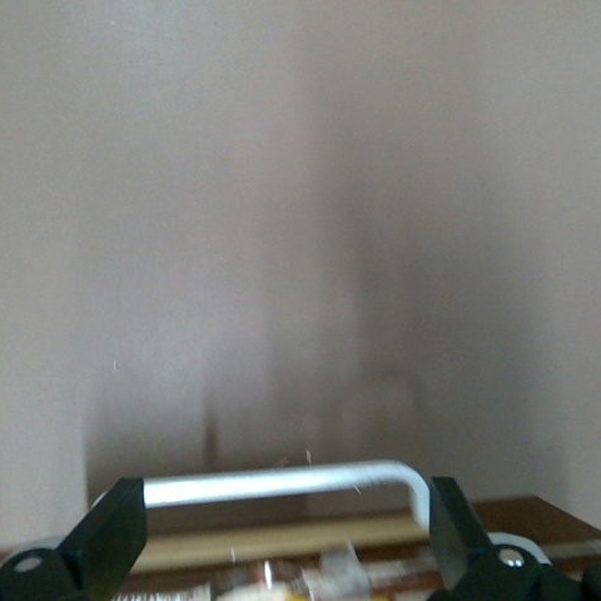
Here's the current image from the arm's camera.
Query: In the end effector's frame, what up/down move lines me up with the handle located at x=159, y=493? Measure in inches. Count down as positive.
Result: 2.5
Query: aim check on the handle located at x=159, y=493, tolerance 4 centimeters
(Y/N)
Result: N
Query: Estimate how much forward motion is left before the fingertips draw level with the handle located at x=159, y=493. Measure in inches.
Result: 4.9
